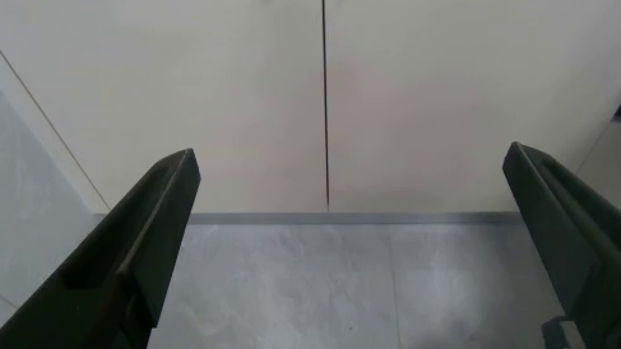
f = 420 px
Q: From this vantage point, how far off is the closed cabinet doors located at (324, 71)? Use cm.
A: Its depth is about 53.9 centimetres.
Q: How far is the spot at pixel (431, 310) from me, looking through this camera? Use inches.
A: Depth: 30.9 inches.
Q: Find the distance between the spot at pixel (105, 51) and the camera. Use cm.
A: Approximately 52.8 centimetres.
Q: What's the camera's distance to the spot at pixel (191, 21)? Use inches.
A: Depth: 19.3 inches.
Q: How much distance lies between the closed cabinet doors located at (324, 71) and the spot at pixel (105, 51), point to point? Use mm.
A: Just about 278 millimetres.
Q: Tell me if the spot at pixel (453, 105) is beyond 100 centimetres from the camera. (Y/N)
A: N.
